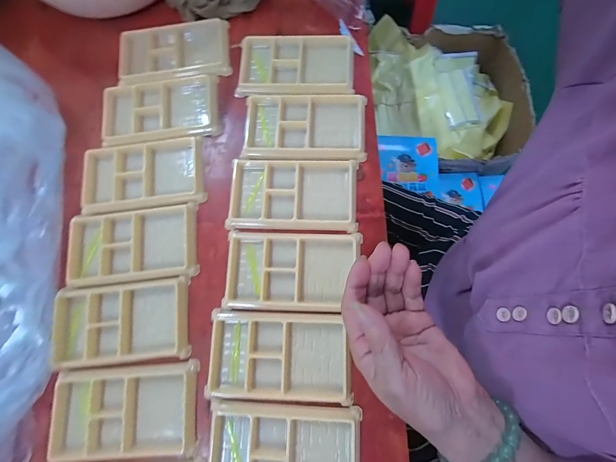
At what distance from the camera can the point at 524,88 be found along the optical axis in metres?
0.753

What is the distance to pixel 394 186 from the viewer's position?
1.724 feet

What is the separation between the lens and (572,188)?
226 millimetres

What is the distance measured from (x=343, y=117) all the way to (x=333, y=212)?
11.4 cm

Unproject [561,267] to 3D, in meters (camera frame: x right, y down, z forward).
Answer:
(0.200, 0.029, 0.228)

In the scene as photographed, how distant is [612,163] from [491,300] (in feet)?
0.477

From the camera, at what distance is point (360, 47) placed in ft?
1.170

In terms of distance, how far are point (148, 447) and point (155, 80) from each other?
15.33 inches

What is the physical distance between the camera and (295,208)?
299mm

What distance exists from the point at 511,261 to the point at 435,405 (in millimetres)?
158

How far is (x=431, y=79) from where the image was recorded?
34.33 inches

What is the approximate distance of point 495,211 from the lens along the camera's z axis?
0.302 meters

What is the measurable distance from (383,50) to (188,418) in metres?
0.977

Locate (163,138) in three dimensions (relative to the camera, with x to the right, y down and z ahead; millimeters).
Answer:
(-164, -105, 329)

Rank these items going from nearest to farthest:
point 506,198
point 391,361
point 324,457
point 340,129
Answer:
point 391,361, point 324,457, point 506,198, point 340,129

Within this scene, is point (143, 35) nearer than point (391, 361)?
No

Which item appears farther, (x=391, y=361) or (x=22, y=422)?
(x=22, y=422)

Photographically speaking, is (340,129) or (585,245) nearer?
(585,245)

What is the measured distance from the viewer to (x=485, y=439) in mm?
205

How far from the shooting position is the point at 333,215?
307mm

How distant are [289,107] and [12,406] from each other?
39.2 centimetres

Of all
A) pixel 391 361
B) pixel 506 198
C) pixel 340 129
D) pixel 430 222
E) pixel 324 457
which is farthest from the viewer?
pixel 430 222

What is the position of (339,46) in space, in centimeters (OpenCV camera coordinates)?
(3.8, -22.3, 35.1)
